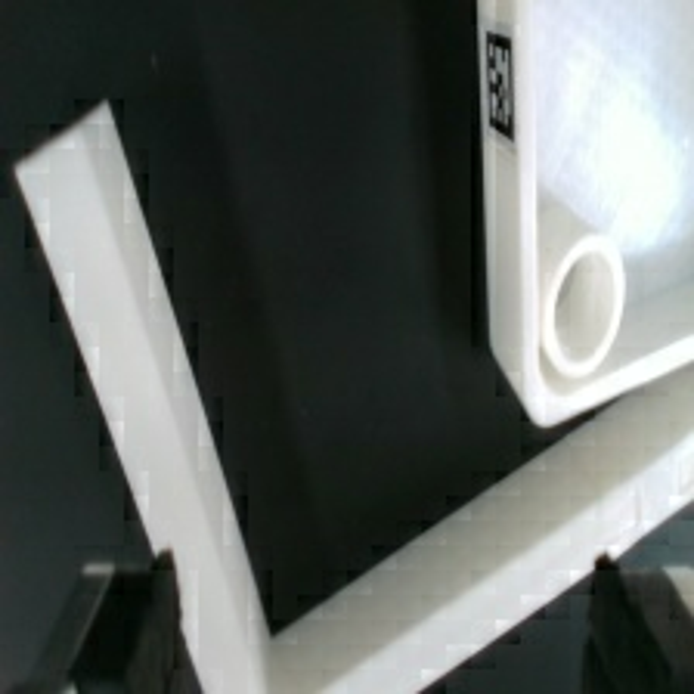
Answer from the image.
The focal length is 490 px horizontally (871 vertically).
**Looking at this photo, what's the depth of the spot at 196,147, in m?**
0.180 metres

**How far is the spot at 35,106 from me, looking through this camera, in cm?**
16.8 centimetres

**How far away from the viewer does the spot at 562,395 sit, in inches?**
7.6 inches

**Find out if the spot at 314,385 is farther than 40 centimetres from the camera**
No

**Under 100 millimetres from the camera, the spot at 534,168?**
No

